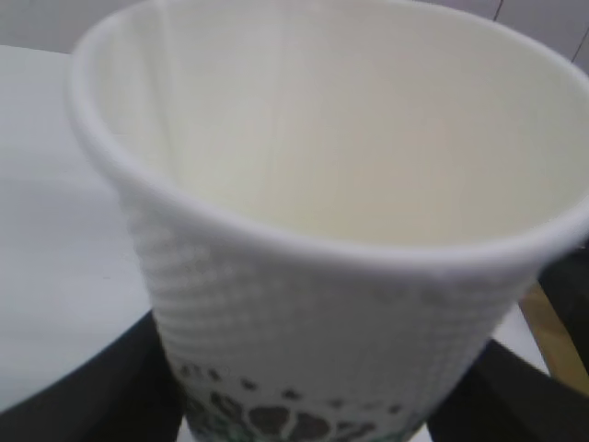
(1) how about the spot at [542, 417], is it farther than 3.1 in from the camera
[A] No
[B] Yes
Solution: [A]
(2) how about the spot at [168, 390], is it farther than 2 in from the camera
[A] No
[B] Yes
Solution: [B]
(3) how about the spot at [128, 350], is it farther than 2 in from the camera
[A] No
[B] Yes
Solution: [B]
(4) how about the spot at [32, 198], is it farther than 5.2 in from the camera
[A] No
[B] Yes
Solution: [B]
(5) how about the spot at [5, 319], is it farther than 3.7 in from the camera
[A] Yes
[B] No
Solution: [A]
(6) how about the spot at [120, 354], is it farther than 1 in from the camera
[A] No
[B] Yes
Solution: [B]
